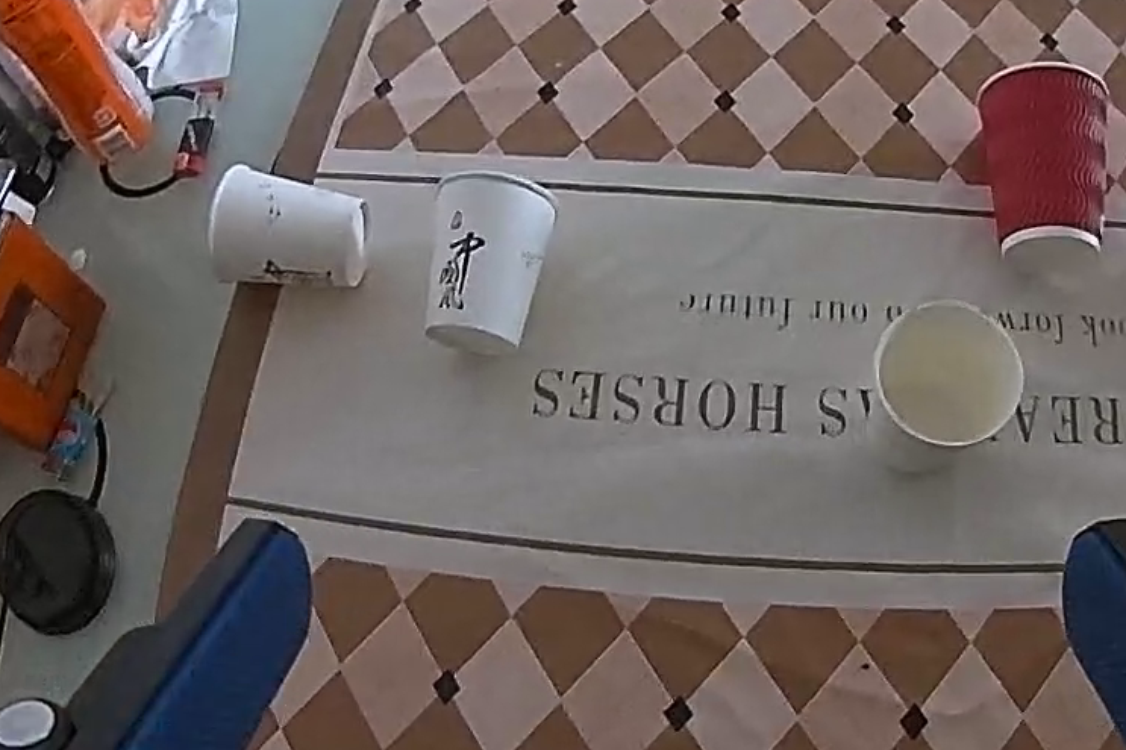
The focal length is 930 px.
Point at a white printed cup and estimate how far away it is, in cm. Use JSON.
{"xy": [487, 264], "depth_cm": 49.6}
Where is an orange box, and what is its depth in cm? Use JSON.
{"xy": [17, 329], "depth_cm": 46.1}
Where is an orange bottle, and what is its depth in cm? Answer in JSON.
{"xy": [55, 34], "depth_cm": 49.4}
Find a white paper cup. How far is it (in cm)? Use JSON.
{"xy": [949, 378], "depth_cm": 44.1}
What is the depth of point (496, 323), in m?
0.494
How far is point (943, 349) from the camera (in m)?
0.443
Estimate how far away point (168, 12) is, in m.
0.660
